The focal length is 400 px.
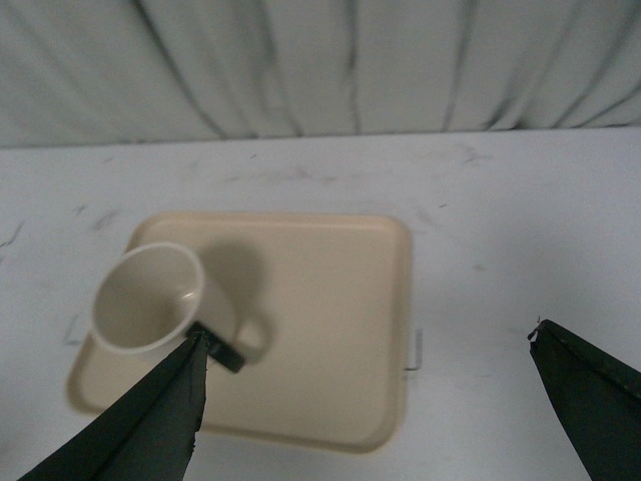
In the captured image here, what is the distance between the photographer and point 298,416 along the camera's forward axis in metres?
0.324

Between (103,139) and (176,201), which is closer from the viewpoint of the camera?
(176,201)

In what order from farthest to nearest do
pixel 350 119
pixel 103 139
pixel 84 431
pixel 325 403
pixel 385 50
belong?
pixel 103 139
pixel 350 119
pixel 385 50
pixel 325 403
pixel 84 431

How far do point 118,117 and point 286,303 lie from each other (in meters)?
0.314

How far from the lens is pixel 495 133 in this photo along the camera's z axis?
44.8 cm

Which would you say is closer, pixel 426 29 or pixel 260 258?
pixel 426 29

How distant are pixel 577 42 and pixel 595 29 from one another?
14 mm

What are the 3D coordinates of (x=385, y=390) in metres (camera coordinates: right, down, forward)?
(0.052, 0.118, 0.325)

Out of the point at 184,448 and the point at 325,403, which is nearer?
the point at 184,448

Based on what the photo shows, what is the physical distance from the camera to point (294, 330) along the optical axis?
36.3 cm

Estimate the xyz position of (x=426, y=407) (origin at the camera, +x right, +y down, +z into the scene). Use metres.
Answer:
(0.083, 0.128, 0.314)

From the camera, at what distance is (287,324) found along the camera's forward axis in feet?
1.203

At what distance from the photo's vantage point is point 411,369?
331 millimetres

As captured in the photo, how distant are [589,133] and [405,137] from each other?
19.6 cm

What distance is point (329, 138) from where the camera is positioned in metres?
0.486

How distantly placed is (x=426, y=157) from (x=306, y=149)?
0.141 meters

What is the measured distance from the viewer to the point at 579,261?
1.174ft

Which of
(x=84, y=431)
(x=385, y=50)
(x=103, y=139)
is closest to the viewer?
(x=84, y=431)

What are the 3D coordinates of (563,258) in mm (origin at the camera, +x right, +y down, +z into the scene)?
(221, 12, 361)

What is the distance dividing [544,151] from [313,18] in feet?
0.911

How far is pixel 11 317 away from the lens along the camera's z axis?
1.391 feet

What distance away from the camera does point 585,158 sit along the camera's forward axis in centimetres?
41.2

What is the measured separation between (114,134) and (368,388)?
44.8cm
